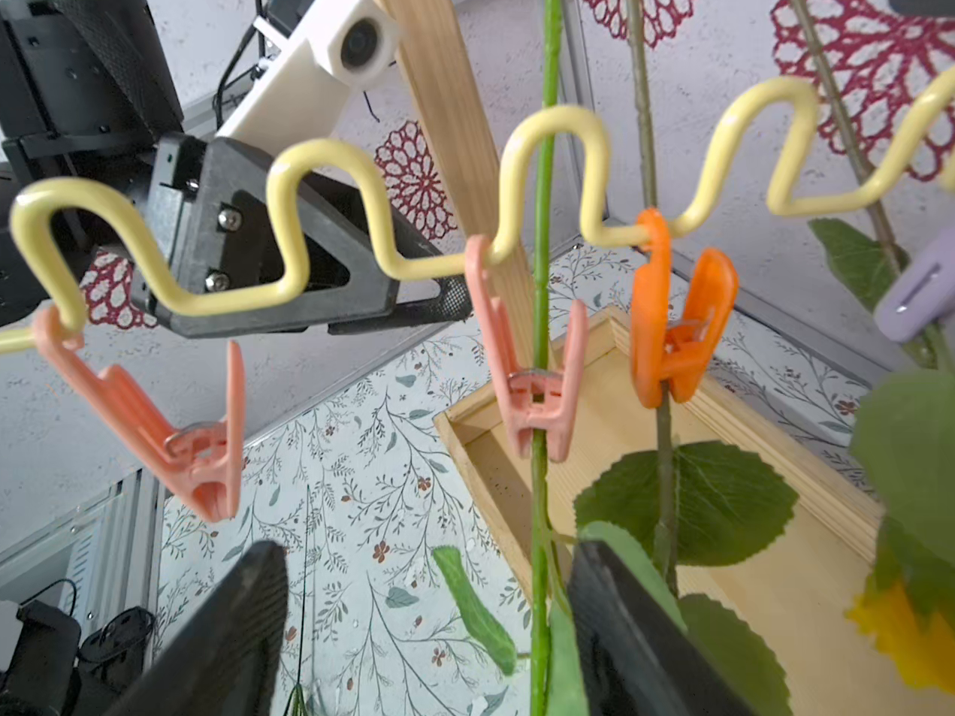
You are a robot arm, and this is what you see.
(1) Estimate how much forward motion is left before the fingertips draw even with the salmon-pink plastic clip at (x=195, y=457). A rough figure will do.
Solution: approx. 4 centimeters
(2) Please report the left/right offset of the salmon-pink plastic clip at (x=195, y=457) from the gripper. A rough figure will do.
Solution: left: 6 centimeters
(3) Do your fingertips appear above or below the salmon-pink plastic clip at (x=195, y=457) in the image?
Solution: below
